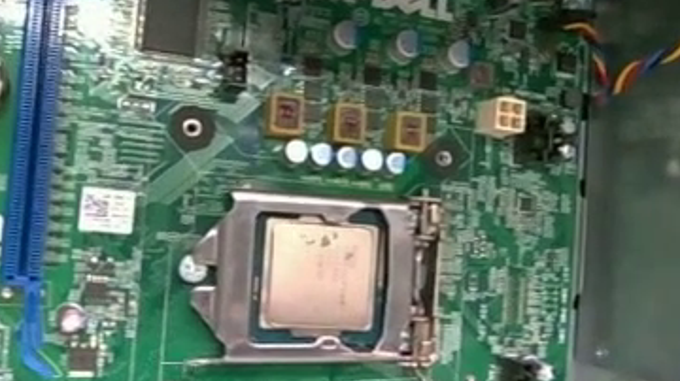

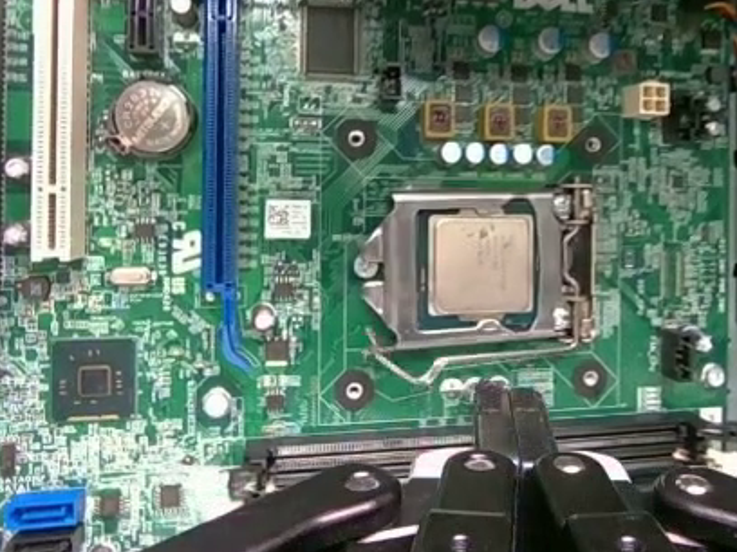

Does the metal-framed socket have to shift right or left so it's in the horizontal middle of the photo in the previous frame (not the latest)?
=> Right
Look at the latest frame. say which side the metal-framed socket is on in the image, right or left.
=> Right
